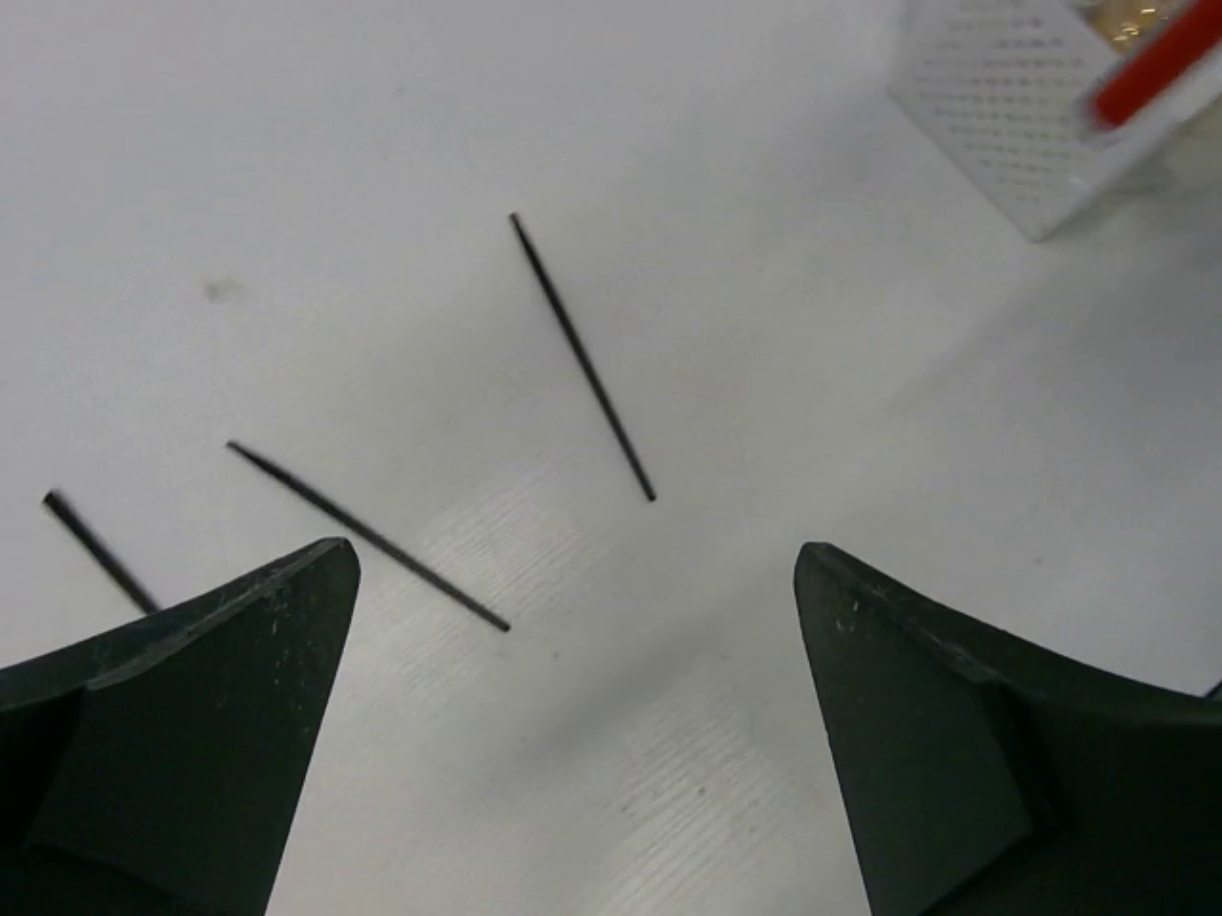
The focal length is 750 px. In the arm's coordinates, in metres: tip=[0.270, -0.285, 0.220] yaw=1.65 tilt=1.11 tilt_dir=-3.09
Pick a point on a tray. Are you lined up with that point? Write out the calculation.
Tray: at (993, 115)
Going straight down, the gripper lands at: (570, 603)
Error right in the picture ≈ 0.198 m
Error up in the picture ≈ 0.228 m
Picture right, in the arm's axes = (cos(yaw), sin(yaw)) = (cos(1.65), sin(1.65)) = (-0.079, 0.997)
Picture up, in the arm's axes = (-sin(yaw), cos(yaw)) = (-0.997, -0.079)
Move = error right · picture right + error up · picture up = 0.198 · (-0.079, 0.997) + 0.228 · (-0.997, -0.079) = (-0.243, 0.179) m
New position = tip + move = (0.270, -0.285) + (-0.243, 0.179) = (0.027, -0.106) m
Length of the move = √((-0.243)² + 0.179²) = 0.302 m
Lined up (within 0.02 m)? 0.302 ≥ 0.02, so no
